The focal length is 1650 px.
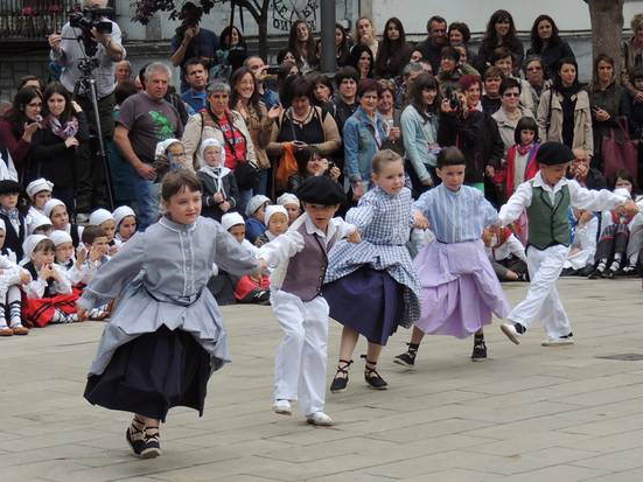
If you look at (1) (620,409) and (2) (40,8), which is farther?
(2) (40,8)

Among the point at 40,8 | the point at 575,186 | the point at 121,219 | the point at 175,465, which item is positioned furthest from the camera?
the point at 40,8

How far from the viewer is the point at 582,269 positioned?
1731cm

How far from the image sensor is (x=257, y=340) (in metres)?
12.8

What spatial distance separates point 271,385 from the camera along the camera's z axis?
10.7 meters

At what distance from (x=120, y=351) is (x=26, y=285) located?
17.9 ft

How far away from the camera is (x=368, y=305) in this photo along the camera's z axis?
34.3 feet

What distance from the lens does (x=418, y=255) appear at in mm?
11885

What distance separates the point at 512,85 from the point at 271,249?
8.67m

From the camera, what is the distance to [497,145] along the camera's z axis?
17.5 meters

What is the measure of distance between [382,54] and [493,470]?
11800 mm

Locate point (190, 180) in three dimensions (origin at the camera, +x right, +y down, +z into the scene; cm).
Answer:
(-69, -32, 869)

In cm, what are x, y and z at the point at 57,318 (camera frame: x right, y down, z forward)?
(-225, 66, 1408)

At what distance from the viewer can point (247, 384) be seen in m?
10.8

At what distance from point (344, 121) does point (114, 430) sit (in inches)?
320

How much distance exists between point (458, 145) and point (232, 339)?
16.1ft

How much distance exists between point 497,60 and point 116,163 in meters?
4.81

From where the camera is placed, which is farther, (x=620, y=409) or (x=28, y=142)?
(x=28, y=142)

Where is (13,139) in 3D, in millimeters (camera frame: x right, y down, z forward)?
(-2868, -945, 15365)

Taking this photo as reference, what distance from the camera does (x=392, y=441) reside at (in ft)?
28.9

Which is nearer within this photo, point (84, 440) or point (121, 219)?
point (84, 440)

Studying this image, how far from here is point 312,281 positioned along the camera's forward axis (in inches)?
386

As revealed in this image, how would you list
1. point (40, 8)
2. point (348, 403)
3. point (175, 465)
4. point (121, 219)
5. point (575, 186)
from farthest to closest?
point (40, 8) > point (121, 219) > point (575, 186) > point (348, 403) > point (175, 465)
